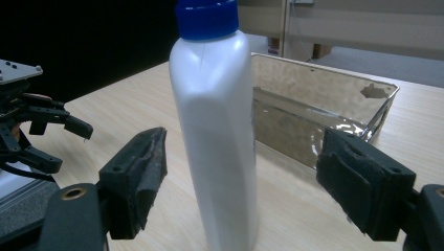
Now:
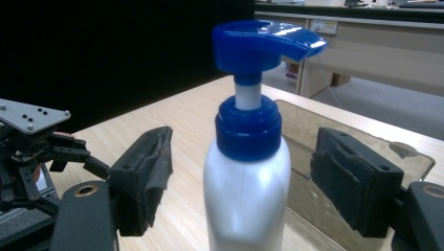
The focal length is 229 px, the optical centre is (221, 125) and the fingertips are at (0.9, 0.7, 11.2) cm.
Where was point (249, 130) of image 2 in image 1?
[204, 2]
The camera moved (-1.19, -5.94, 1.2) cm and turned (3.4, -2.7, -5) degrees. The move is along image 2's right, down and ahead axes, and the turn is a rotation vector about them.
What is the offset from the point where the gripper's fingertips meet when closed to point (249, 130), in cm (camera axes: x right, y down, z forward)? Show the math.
In image 1: (204, 2)
Lens distortion: small
With the camera's turn undone = (204, 2) rotated by (-3.4, 2.7, 5) degrees = (225, 19)
Shift in y = 19 − 130 = -111 px
Pixels from centre = 19 − 125 = -106 px
Depth = (focal length × move down − pixels from centre × move ahead) ÷ shift = (229 × (-5.94) − (-106) × 1.2) ÷ (-111) = (-1360.26 − (-127.2)) ÷ (-111) = -1233.06 ÷ (-111) = 11.1 cm
Right of the camera = (x − centre x) × depth ÷ focal length = (249 − 221) × 11.1 ÷ 229 = 1.4 cm
Down from the camera = (y − centre y) × depth ÷ focal length = (130 − 125) × 11.1 ÷ 229 = 0.2 cm
Offset = (right, down, depth) − fingertips = (1.4, 0.2, 11.1) − (0.9, 0.7, 11.2) = (0.5, -0.5, -0.1) cm
Between the fingers? yes
